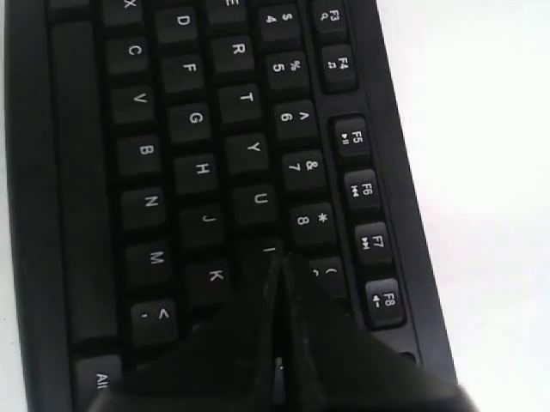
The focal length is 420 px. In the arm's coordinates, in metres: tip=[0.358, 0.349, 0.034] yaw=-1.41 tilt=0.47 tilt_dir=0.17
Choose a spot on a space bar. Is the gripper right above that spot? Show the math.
Space bar: at (84, 202)
Where the gripper would land: (277, 297)
Gap right in the picture ≈ -0.067 m
Gap up in the picture ≈ 0.030 m
Picture right, in the arm's axes = (cos(yaw), sin(yaw)) = (cos(-1.41), sin(-1.41)) = (0.160, -0.987)
Picture up, in the arm's axes = (-sin(yaw), cos(yaw)) = (0.987, 0.160)
Move = gap right × picture right + gap up × picture up = -0.067 × (0.160, -0.987) + 0.030 × (0.987, 0.160) = (0.019, 0.071) m
Target = tip + move = (0.358, 0.349) + (0.019, 0.071) = (0.377, 0.420) m
Length of the move = √(0.019² + 0.071²) = 0.073 m
Lined up (within 0.02 m)? 0.073 ≥ 0.02, so no
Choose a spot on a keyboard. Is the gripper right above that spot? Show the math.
Keyboard: at (190, 137)
Where the gripper would land: (277, 297)
Gap right in the picture ≈ -0.032 m
Gap up in the picture ≈ 0.054 m
Picture right, in the arm's axes = (cos(yaw), sin(yaw)) = (cos(-1.41), sin(-1.41)) = (0.160, -0.987)
Picture up, in the arm's axes = (-sin(yaw), cos(yaw)) = (0.987, 0.160)
Move = gap right × picture right + gap up × picture up = -0.032 × (0.160, -0.987) + 0.054 × (0.987, 0.160) = (0.048, 0.040) m
Target = tip + move = (0.358, 0.349) + (0.048, 0.040) = (0.406, 0.389) m
Length of the move = √(0.048² + 0.040²) = 0.062 m
Lined up (within 0.02 m)? 0.062 ≥ 0.02, so no
